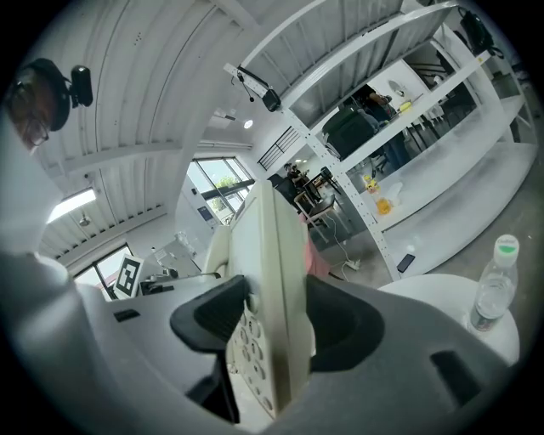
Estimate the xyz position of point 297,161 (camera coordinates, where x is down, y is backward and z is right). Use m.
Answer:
(-2.874, -6.606, 1.345)

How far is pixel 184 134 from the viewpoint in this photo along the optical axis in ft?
5.02

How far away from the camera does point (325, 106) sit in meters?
0.79

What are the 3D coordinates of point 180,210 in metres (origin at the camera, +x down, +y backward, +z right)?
(-0.096, -3.062, -2.529)

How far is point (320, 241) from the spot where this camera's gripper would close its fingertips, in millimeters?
1732

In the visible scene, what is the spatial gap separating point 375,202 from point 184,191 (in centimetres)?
436.1

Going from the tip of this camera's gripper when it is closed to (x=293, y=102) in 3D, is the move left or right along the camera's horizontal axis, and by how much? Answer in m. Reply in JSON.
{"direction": "right", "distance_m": 0.107}

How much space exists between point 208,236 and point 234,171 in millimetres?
4024

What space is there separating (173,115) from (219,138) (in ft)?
15.99

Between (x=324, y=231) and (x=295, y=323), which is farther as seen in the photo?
(x=324, y=231)

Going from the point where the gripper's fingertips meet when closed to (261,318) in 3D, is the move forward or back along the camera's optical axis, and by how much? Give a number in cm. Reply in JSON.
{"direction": "back", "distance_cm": 3.4}

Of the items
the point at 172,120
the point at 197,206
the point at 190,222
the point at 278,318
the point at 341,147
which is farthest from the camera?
the point at 197,206

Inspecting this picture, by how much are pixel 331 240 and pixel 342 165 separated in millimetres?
1154

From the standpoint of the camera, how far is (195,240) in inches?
107.27

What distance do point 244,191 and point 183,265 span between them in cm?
442.2

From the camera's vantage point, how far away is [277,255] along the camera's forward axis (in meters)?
0.09

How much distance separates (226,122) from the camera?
485.6 centimetres

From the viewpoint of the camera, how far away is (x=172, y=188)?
220.5 centimetres

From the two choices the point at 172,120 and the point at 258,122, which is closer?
the point at 172,120

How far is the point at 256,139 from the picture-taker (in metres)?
6.66

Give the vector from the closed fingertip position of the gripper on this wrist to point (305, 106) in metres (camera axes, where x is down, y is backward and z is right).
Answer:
(-0.710, -0.531, 0.205)

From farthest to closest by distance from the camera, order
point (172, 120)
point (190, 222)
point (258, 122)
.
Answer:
point (258, 122)
point (190, 222)
point (172, 120)

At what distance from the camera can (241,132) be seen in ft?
20.11

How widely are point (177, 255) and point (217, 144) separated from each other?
207.85 inches

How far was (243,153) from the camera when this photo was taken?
686.9cm

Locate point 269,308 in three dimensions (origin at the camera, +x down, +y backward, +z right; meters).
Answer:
(0.061, -0.072, -0.003)

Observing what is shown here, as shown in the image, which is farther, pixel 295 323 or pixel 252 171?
pixel 252 171
